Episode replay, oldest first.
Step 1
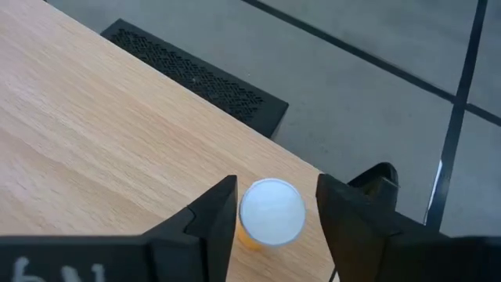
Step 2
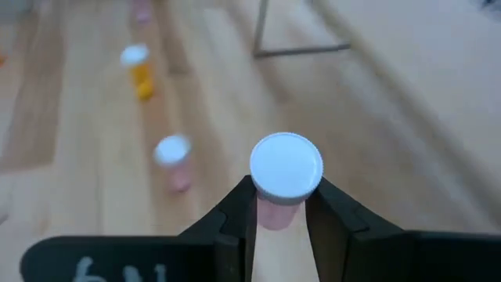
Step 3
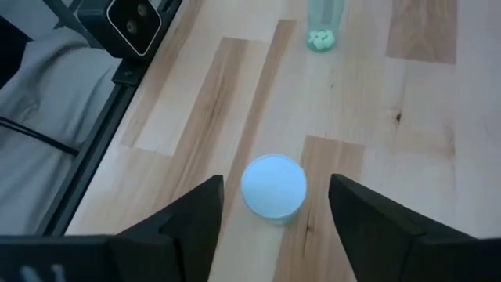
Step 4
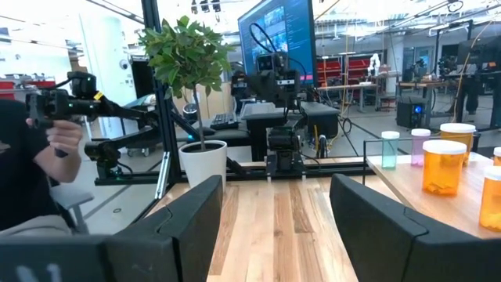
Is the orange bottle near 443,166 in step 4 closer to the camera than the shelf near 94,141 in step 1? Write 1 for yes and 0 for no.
0
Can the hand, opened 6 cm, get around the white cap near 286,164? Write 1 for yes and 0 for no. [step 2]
1
